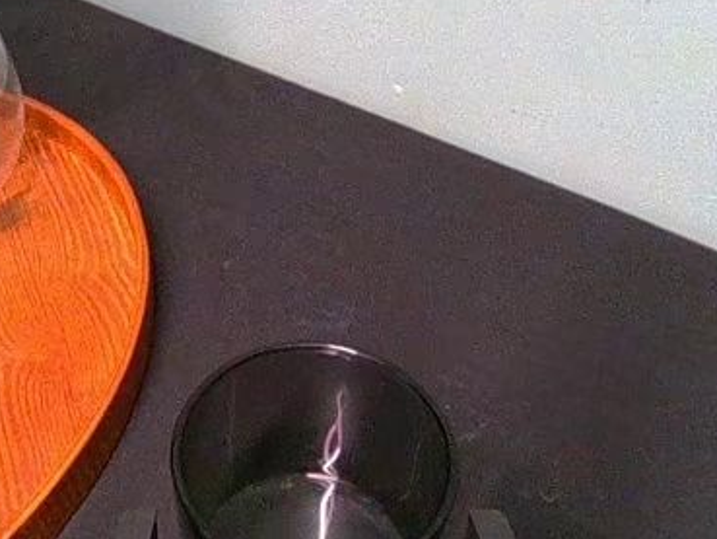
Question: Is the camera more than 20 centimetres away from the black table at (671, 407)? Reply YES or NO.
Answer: YES

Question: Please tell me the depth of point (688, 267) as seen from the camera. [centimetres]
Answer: About 31.7 centimetres

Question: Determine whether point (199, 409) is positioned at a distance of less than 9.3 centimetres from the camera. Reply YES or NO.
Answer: NO

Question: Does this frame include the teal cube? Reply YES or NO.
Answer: NO

